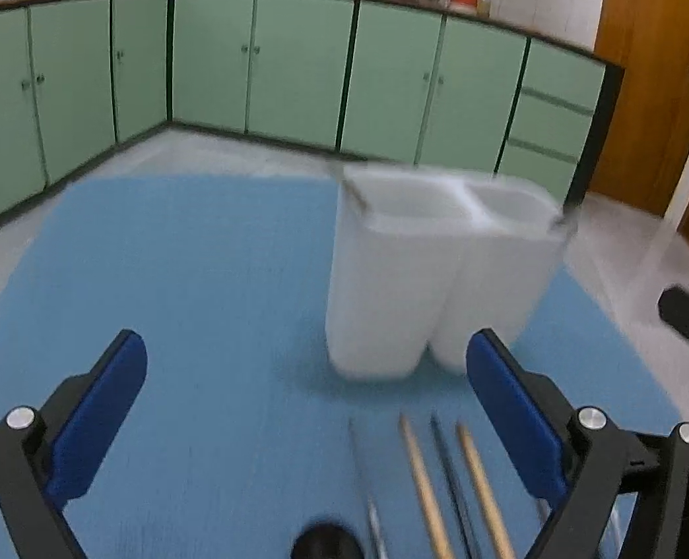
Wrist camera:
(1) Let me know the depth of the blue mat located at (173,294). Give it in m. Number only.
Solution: 0.301
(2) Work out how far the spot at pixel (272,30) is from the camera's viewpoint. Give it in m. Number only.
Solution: 1.537
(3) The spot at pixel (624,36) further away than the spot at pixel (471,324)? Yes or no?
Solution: yes
